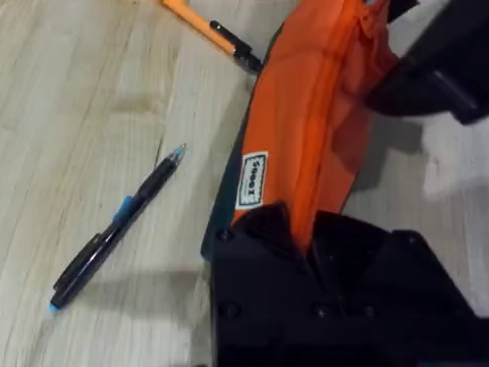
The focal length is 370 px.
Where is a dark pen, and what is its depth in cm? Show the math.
Position in the image: (117, 229)
Opposite edges: (51, 307), (179, 147)
Apparent span = √((179 − 51)² + (307 − 147)²) = 205 px
Real span ≈ 14.1 cm
Distance = focal length × real span ÷ apparent span = 370 × 14.1 ÷ 205 = 25.4 cm
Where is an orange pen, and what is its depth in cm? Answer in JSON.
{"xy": [209, 24], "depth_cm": 31.7}
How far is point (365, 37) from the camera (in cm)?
21.1
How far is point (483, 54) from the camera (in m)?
0.148
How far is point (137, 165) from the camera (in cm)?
28.5
